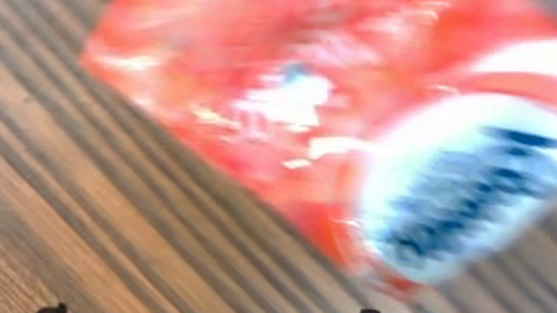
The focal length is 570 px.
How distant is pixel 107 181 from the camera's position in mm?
145

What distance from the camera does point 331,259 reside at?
0.137 m

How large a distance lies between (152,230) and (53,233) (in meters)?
0.034

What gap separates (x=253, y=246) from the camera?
5.55 inches

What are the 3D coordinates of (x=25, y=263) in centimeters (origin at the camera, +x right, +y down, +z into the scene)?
(-7.7, 3.3, 16.6)

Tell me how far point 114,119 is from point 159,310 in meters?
0.058

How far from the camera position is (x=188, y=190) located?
0.139 metres

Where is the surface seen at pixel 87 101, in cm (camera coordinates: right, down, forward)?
(-4.8, -1.4, 13.6)

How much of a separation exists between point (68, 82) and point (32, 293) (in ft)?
0.245

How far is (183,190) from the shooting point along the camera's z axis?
140 mm

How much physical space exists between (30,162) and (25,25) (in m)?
0.039

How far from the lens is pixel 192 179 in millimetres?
138

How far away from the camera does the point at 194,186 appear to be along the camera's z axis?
0.453ft

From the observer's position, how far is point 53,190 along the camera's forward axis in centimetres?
15.1

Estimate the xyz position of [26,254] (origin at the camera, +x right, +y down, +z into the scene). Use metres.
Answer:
(-0.076, 0.030, 0.165)

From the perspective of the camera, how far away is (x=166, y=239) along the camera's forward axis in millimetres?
147
